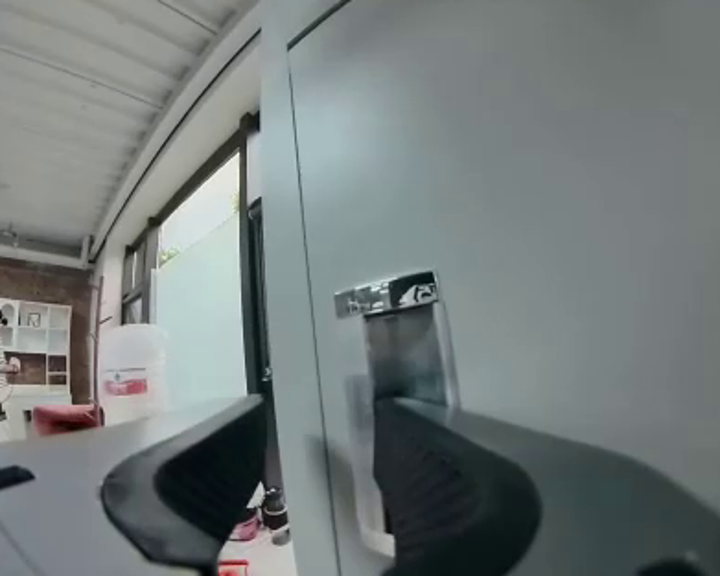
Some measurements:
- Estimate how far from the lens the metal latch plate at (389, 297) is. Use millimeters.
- Around 97 millimeters.
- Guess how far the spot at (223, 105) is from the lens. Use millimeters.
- Estimated at 1338 millimeters.
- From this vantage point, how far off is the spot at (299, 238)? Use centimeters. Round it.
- About 12 centimeters.
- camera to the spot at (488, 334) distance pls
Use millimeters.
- 79 millimeters.
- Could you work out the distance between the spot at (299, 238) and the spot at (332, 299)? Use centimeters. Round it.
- Somewhere around 3 centimeters.
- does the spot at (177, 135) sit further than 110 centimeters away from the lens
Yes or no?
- yes
